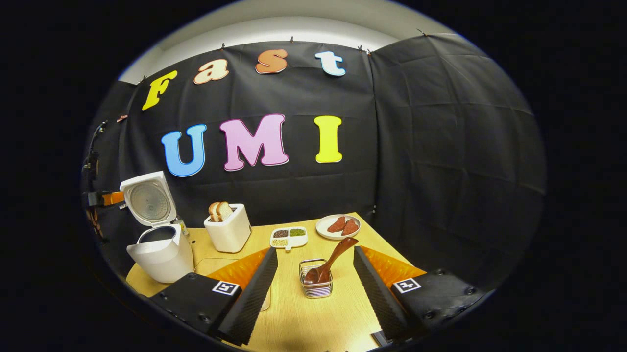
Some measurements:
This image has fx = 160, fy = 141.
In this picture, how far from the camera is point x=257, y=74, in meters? Close to 0.694 m.
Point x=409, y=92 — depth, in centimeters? Depth: 71.4 cm.
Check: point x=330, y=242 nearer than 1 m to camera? yes
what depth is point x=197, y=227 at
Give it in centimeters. 72.3 cm, roughly.
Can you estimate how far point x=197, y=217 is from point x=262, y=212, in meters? Somewhere around 0.418 m.
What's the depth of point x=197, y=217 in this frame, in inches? Looks like 28.5 in.
